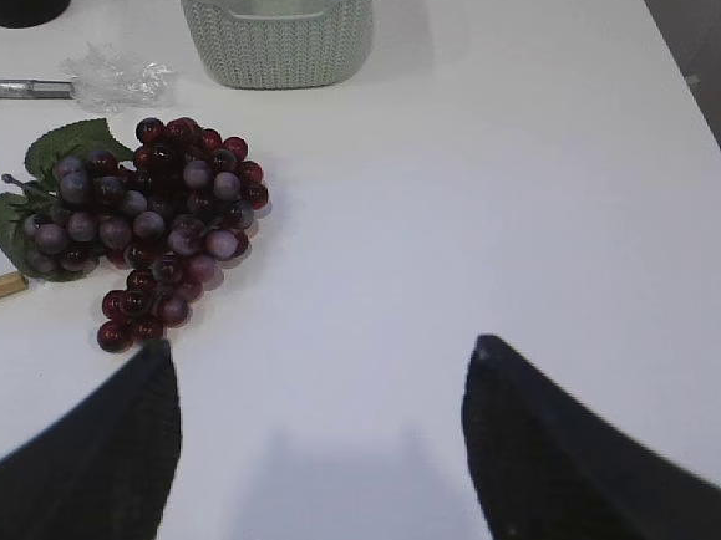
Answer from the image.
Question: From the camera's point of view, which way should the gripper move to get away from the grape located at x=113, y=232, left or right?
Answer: right

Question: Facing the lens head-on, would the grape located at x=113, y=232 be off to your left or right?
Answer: right

